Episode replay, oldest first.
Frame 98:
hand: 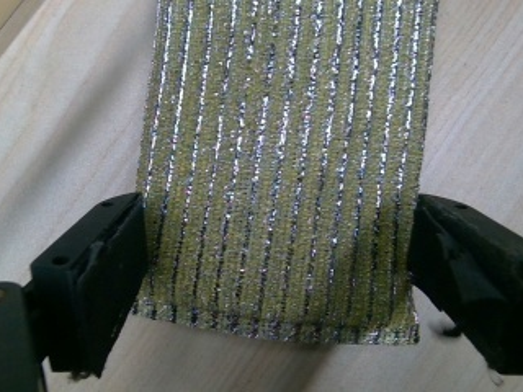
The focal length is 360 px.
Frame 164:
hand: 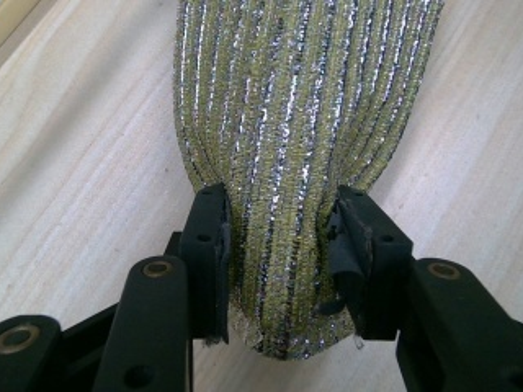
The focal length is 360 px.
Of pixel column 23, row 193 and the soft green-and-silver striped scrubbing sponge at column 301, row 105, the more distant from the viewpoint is pixel column 23, row 193.
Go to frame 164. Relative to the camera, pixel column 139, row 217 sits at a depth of 5.0 in.
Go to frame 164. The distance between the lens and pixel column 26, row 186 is 5.0 in.
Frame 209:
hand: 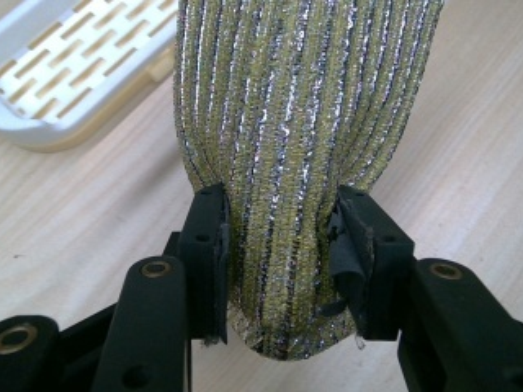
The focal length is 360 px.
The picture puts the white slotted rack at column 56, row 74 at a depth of 7.2 in.
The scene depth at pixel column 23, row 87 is 7.1 in.
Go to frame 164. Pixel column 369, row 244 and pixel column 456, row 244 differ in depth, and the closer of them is pixel column 369, row 244.
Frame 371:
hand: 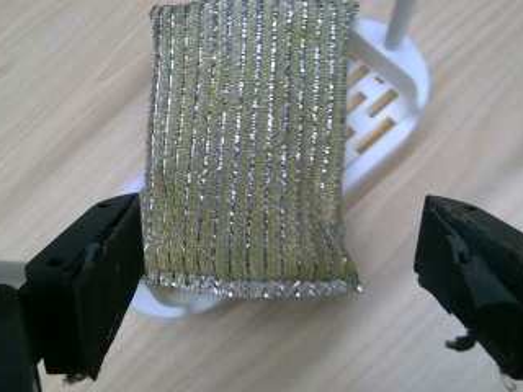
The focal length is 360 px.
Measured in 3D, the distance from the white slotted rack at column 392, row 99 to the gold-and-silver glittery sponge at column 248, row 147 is 2.8 in.
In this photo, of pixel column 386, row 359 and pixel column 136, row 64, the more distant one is pixel column 136, row 64.
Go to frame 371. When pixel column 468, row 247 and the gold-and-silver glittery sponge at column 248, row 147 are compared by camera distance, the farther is the gold-and-silver glittery sponge at column 248, row 147.
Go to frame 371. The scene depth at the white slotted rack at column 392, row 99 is 6.5 in.
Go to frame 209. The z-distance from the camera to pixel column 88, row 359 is 2.5 in.
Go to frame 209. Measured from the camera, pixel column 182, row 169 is 7.1 in away.
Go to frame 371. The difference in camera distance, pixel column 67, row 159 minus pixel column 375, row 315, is 1.5 in.
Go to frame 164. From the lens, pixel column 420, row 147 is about 5.2 in away.
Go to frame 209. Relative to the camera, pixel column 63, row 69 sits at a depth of 7.3 in.
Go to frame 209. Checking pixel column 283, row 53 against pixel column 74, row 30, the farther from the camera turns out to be pixel column 74, row 30.
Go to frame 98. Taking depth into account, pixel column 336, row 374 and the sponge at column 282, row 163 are 2.9 in apart.
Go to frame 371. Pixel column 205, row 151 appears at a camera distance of 5.9 in.
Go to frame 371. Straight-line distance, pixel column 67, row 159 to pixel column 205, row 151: 3.9 in.
